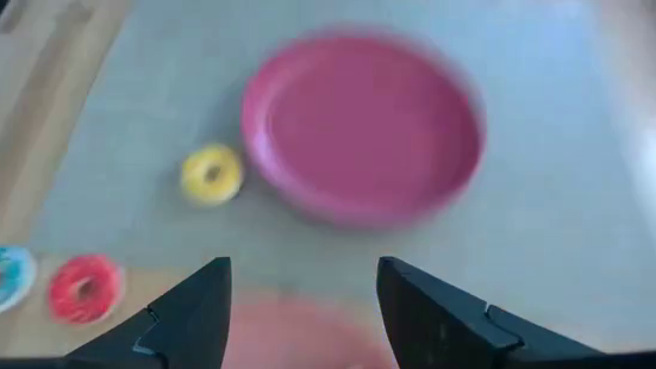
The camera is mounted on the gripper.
Q1. Which half of the photo, left or right, would you crop off to get rid of the pink donut located at (85, 292)?
[1] left [2] right
A1. 1

Q2. One statement says the pink donut located at (85, 292) is right of the image centre; another says it is left. Which should be accepted, the first or the second?
[1] the first [2] the second
A2. 2

